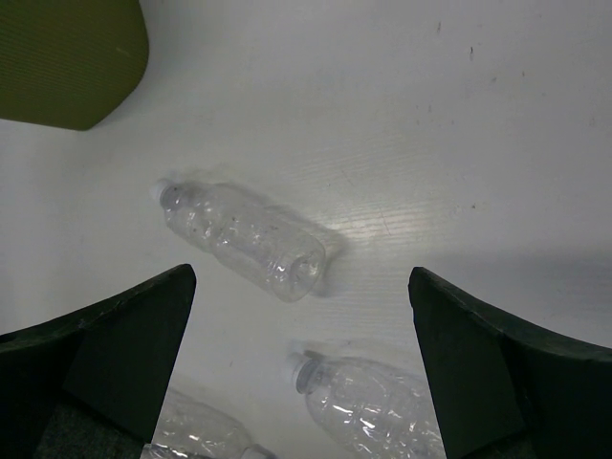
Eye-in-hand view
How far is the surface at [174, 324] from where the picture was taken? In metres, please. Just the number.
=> 0.132
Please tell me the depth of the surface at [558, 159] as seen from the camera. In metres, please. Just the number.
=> 0.265
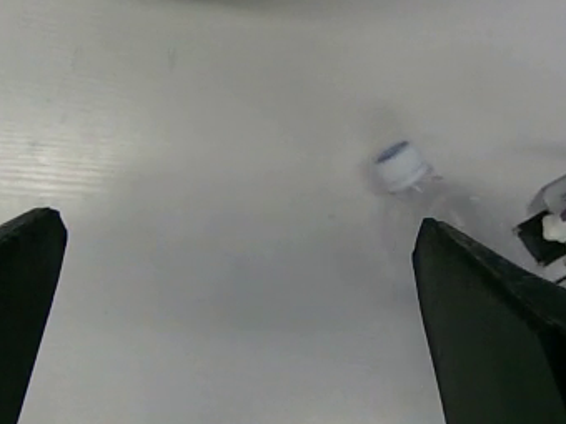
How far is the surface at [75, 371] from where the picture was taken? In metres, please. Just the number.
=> 0.443
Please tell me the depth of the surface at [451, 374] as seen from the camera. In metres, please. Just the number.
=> 0.125
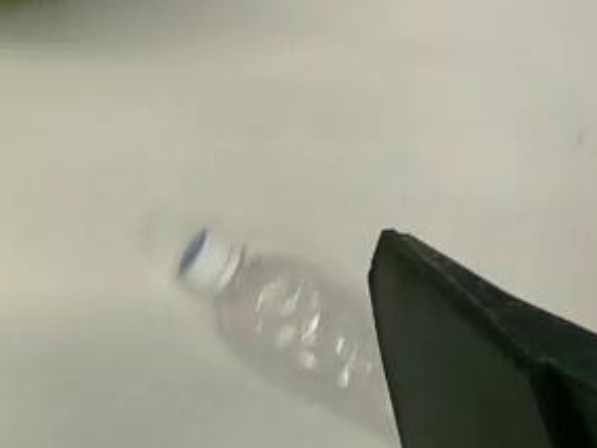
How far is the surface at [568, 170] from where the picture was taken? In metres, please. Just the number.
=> 0.602
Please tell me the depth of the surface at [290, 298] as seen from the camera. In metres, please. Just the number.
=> 0.491
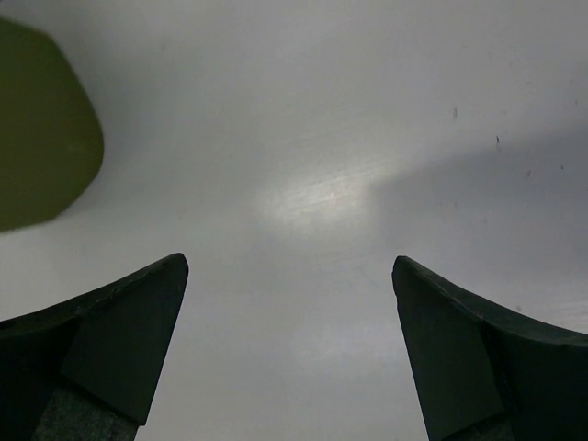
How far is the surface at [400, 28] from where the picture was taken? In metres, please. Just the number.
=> 0.260
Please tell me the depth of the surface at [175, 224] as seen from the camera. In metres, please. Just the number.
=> 0.374
